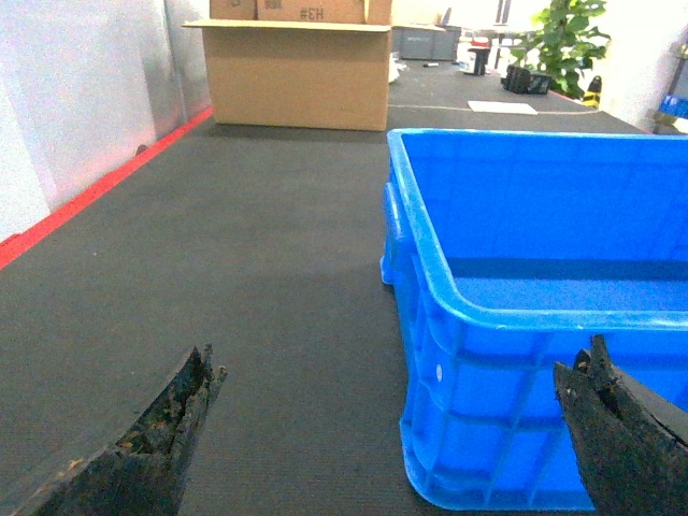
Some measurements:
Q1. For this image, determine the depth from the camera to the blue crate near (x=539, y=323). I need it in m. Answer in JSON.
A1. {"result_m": 0.199}

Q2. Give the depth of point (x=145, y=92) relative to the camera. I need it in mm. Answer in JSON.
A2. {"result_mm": 962}

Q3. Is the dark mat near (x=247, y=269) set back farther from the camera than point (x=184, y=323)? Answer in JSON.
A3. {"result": true}

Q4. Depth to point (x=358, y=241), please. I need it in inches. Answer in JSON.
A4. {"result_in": 24.1}

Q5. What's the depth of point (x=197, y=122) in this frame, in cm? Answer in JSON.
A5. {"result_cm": 117.8}

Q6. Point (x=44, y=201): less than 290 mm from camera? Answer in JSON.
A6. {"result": false}

